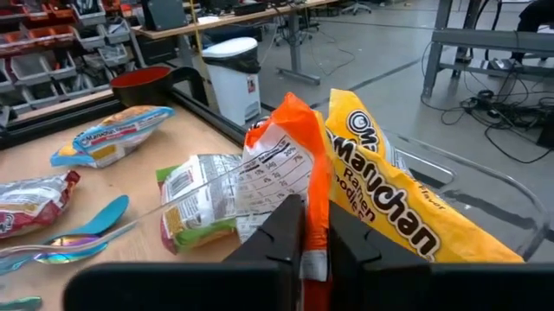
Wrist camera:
Pick the farther one: point <75, 113> or point <447, 95>.
Answer:
Point <447, 95>
Along the viewing direction, how far away is point <428, 50>? Report lengths in m. Roughly is fine.
Answer:
Roughly 3.4 meters
How far is point <16, 99> from where the picture was taken? Report lengths in m. Roughly is fine.
Answer:
Roughly 1.7 meters
How far is point <54, 83> from where the picture was taken? Report lengths in m. Roughly is fine.
Answer:
Roughly 1.7 meters
I want to know how far point <447, 95> is from point <431, 118>. Report lengths in m. Roughly is fine.
Answer:
Roughly 0.5 meters
